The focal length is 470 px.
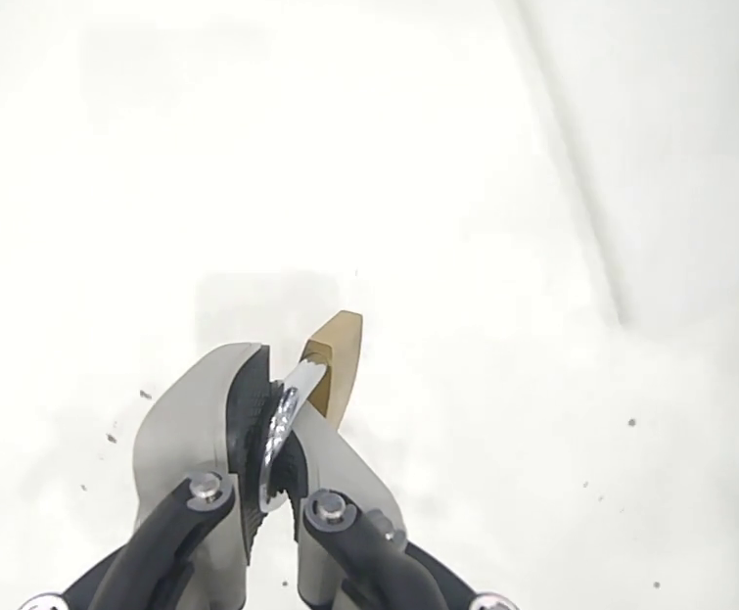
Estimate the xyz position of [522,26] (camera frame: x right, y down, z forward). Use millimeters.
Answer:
(53, -97, 191)

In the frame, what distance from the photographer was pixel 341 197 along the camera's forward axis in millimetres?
181

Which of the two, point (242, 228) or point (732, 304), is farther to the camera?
point (732, 304)

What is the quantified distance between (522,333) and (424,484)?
72 mm

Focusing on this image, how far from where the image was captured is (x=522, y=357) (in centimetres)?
19.8

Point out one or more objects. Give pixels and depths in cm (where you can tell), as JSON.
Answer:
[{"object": "padlock", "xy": [339, 365]}, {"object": "silver shackle", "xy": [283, 422], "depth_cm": 10.5}]

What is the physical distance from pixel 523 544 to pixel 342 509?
0.162m

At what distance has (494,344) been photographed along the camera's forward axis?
0.642 ft

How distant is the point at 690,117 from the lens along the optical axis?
0.205m

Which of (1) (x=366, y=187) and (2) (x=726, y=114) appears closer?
(1) (x=366, y=187)

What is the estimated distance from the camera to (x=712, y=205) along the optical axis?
0.209 m

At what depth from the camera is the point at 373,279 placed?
18.5 centimetres

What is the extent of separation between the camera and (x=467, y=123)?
18.9 centimetres

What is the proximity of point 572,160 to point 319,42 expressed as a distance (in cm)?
10.1

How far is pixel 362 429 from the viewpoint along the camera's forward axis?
187 millimetres

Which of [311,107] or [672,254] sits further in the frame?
[672,254]

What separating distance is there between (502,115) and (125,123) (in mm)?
135

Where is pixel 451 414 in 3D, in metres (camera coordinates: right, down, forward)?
(0.033, 0.044, 0.194)
